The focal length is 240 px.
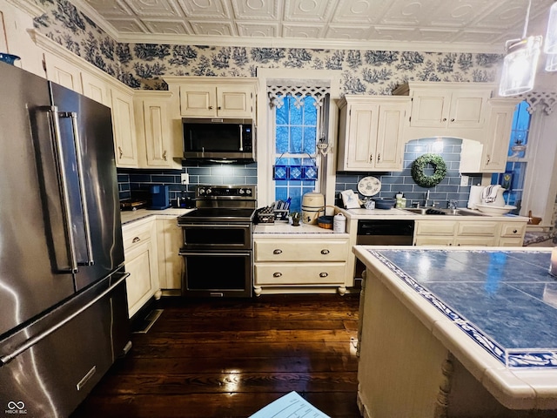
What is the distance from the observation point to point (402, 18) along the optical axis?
231 centimetres

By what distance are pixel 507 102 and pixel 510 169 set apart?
910 millimetres

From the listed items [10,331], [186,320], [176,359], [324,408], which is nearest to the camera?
[10,331]

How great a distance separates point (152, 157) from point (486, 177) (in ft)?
13.0

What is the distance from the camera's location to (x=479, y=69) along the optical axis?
283cm

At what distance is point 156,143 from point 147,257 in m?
1.22

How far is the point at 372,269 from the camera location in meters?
1.12

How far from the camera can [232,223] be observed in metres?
2.32

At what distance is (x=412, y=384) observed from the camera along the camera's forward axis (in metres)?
0.86

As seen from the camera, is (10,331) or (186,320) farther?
(186,320)

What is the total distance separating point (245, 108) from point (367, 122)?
4.39 ft

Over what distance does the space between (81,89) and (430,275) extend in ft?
8.49

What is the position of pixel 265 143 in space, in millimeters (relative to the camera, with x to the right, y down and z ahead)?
(-163, -793, 2857)

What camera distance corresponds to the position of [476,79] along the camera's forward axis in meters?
2.84

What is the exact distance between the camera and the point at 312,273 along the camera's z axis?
2531 millimetres

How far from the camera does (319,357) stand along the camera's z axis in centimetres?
175

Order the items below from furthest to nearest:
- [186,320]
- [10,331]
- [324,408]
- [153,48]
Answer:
[153,48], [186,320], [324,408], [10,331]

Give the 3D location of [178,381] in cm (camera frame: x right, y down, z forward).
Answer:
(-65, 112, 154)

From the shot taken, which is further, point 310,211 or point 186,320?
point 310,211

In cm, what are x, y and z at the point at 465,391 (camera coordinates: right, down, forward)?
(56, 54, 71)

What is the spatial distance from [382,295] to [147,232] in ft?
6.78

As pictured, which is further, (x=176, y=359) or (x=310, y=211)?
(x=310, y=211)

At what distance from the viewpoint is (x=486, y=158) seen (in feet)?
8.75
